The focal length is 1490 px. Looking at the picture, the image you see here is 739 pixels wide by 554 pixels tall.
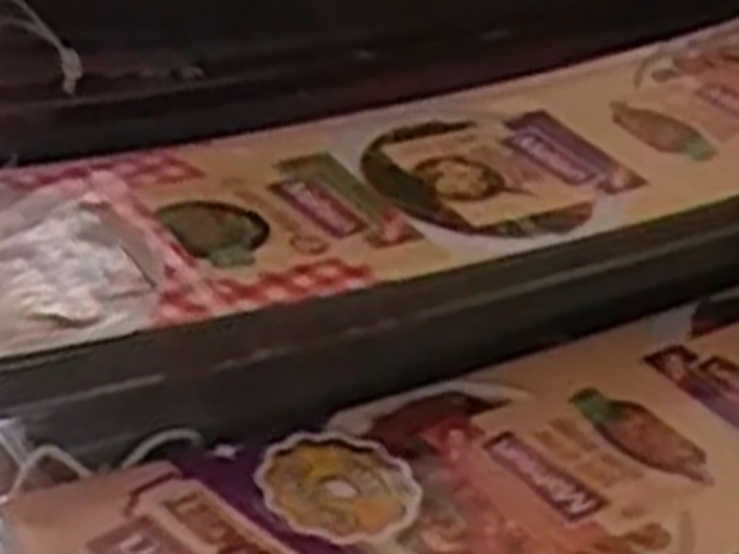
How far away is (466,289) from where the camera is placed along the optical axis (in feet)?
1.853

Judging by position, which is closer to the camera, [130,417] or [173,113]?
[130,417]

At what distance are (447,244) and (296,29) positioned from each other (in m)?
0.231

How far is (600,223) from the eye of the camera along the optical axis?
589mm

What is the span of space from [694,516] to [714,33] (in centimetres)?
33.2

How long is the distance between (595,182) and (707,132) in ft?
0.246

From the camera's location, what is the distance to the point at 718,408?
57.1cm

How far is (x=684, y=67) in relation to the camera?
718 millimetres

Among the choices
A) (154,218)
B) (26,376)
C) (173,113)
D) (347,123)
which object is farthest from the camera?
(173,113)

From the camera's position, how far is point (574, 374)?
57.7 cm

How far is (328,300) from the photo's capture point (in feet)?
1.744

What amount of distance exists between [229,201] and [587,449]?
0.536ft

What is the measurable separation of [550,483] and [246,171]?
17.6 centimetres

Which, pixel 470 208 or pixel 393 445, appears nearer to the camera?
pixel 393 445

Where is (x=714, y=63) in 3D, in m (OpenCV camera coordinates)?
(0.169, -0.104, 0.724)

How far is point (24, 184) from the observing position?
1.921ft

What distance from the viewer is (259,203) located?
1.890 feet

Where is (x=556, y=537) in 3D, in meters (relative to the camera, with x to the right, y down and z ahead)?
(0.061, 0.085, 0.489)

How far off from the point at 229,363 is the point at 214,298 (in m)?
0.024

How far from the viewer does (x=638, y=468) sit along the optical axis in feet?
1.736

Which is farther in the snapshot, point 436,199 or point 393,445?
point 436,199

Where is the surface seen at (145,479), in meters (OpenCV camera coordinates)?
(-0.072, 0.065, 0.484)

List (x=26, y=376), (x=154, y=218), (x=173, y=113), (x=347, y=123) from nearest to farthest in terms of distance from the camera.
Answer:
1. (x=26, y=376)
2. (x=154, y=218)
3. (x=347, y=123)
4. (x=173, y=113)
